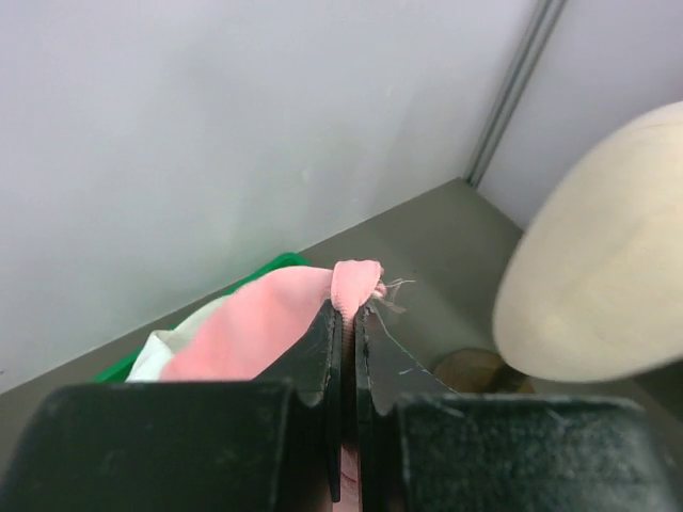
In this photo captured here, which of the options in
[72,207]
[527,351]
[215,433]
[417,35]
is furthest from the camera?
[417,35]

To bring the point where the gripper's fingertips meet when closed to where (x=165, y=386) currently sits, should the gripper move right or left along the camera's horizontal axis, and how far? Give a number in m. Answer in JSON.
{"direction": "left", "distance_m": 0.016}

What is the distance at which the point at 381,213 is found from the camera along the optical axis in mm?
797

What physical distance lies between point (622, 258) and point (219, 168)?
1.344 ft

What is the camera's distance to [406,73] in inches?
22.49

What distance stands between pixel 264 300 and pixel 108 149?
1.040 feet

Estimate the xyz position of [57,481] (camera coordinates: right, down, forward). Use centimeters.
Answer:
(-2.1, 1.6, 3.0)

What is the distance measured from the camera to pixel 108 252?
47.2 centimetres

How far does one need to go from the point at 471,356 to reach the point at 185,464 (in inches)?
24.40

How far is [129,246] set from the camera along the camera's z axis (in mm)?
487

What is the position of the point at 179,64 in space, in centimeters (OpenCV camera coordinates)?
(-15.3, -17.6, 37.9)

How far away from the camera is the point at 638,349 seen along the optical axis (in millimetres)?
265

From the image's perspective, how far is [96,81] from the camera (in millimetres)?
346

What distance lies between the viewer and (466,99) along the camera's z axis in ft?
2.322

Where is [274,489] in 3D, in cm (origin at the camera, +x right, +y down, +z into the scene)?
(-0.6, 1.8, 3.3)

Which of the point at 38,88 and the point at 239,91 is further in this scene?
the point at 239,91

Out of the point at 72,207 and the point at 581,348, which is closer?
the point at 581,348

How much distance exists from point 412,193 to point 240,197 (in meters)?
0.388

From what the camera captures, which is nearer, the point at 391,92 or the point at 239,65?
the point at 239,65

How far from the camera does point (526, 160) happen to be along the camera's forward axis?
0.790 m

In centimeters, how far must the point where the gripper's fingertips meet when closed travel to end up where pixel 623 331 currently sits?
20.9

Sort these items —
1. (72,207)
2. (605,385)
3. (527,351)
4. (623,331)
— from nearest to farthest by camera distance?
(623,331) → (527,351) → (72,207) → (605,385)

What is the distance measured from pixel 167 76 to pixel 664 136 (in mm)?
389

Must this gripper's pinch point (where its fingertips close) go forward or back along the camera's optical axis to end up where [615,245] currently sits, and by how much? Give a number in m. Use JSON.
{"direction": "forward", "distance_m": 0.100}

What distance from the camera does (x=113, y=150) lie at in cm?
39.5

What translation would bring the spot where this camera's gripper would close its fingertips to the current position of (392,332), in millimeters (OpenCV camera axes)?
(68, 96, 489)
